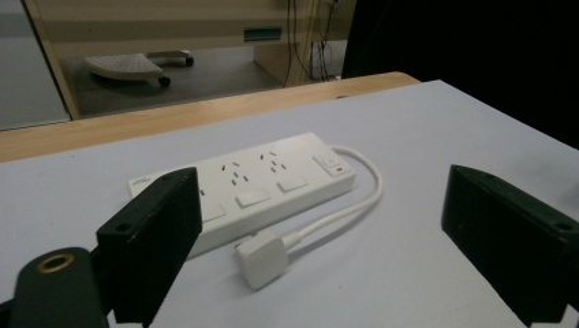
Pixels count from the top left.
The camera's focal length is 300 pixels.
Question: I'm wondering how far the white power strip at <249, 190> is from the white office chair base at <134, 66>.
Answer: 1.741 metres

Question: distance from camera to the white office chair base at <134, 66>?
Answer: 1.683 metres

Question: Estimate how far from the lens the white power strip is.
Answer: 0.280 metres

